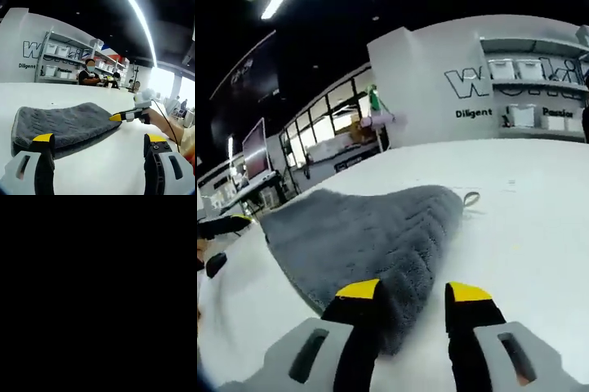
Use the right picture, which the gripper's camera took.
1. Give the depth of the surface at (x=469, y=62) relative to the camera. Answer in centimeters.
171.3 centimeters
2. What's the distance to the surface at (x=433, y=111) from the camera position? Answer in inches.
90.3 inches
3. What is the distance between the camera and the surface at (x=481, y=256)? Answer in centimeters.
14.7 centimeters
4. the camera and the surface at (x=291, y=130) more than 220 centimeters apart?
yes
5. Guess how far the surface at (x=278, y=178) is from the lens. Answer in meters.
0.672 meters
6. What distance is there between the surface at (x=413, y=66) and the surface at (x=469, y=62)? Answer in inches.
32.9 inches
